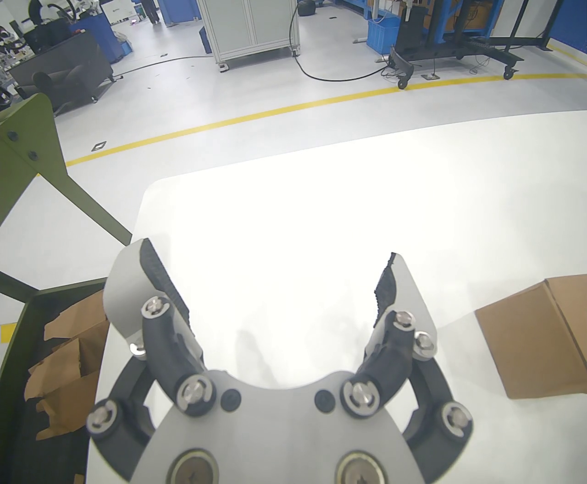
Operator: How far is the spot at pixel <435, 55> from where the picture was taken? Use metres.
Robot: That's 1.740 m.
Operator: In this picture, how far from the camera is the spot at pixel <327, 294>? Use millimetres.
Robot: 239 mm or so.
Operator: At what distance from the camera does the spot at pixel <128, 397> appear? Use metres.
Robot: The spot at pixel <128, 397> sits about 0.068 m away.
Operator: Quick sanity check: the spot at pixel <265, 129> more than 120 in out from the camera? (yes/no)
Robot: No.
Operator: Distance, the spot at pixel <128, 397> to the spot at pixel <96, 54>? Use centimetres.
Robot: Straight line: 452.6 cm.
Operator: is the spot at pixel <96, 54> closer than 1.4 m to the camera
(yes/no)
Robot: No.
